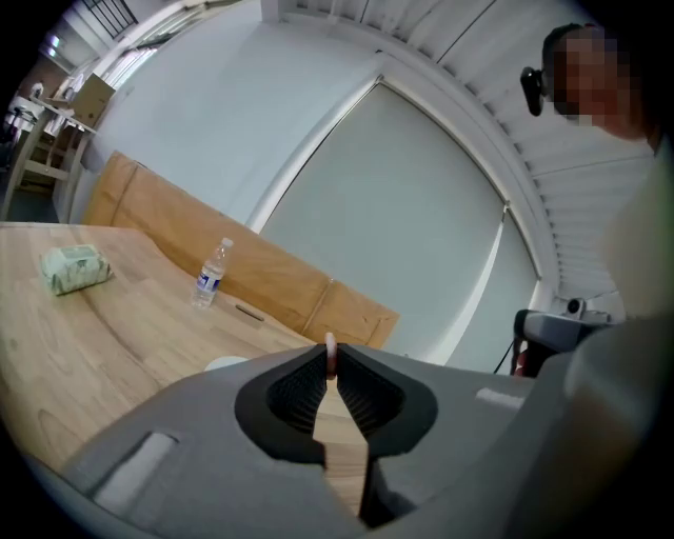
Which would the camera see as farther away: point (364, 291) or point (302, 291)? point (364, 291)
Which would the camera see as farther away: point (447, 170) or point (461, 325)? point (461, 325)
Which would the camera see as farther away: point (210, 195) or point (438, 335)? point (438, 335)
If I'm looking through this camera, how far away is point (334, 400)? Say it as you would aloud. thirty-seven centimetres
